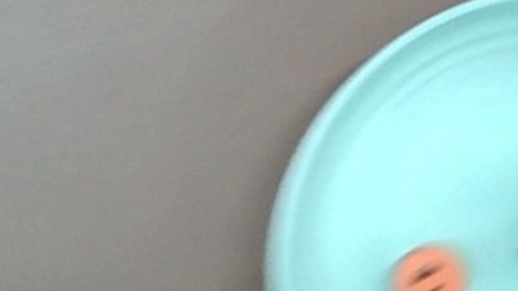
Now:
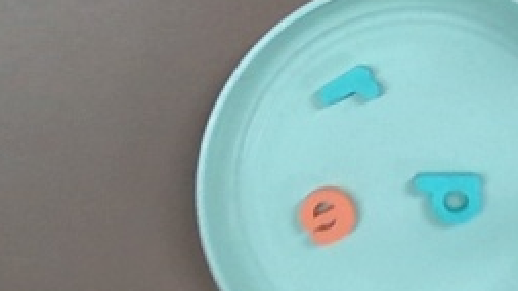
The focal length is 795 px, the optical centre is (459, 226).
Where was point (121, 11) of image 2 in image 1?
[176, 36]
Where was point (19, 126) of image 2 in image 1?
[47, 181]
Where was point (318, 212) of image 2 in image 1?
[417, 278]
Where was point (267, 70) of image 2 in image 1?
[360, 108]
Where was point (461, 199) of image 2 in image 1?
out of view
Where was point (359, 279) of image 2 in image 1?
out of view
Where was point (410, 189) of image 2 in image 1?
out of view
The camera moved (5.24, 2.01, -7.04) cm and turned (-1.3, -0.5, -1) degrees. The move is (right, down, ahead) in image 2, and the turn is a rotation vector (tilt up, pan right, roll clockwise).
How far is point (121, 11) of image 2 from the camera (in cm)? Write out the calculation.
In image 1: (176, 36)
Lens distortion: small
Without the rotation = (176, 36) rotated by (1.3, 0.5, 1) degrees = (186, 13)
Shift in x = 186 - 121 = 65 px
Pixels from centre = 186 - 459 = -273 px
Depth = (focal length * move right - pixels from centre * move ahead) / shift = (795 * 5.24 - (-273) * (-7.04)) / 65 = (4165.8 - 1921.92) / 65 = 2243.88 / 65 = 34.5 cm
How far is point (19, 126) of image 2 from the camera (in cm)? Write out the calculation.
In image 1: (47, 181)
Lens distortion: small
Without the rotation = (47, 181) rotated by (1.3, 0.5, 1) degrees = (56, 156)
Shift in x = 56 - 19 = 37 px
Pixels from centre = 56 - 459 = -403 px
Depth = (focal length * move right - pixels from centre * move ahead) / shift = (795 * 5.24 - (-403) * (-7.04)) / 37 = (4165.8 - 2837.12) / 37 = 1328.68 / 37 = 35.9 cm
